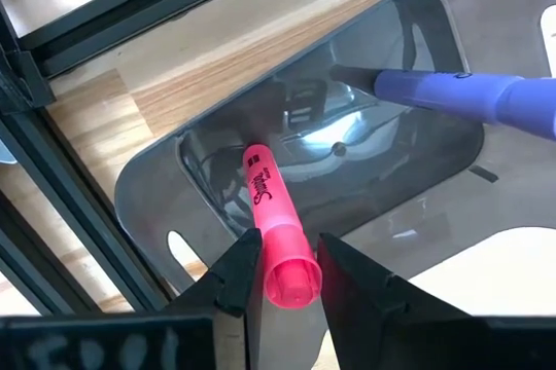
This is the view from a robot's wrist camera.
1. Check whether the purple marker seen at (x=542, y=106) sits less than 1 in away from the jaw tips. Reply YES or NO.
NO.
